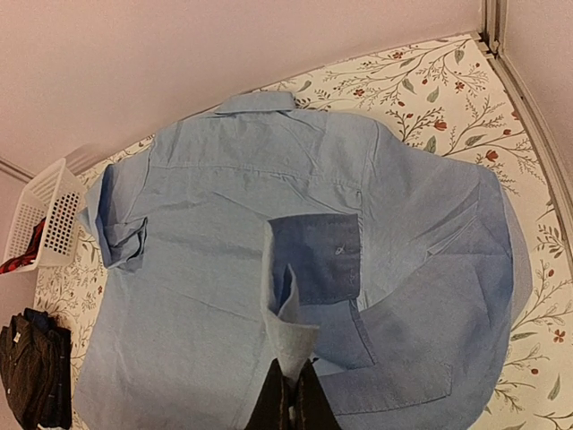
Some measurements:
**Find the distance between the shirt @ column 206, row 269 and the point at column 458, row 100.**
Estimated: 401mm.

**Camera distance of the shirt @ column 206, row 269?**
Depth: 398mm.

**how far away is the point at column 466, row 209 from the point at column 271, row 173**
About 244mm.

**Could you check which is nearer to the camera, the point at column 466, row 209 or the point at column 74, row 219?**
Closer: the point at column 466, row 209

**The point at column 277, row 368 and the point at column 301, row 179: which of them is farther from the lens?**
I think the point at column 301, row 179.

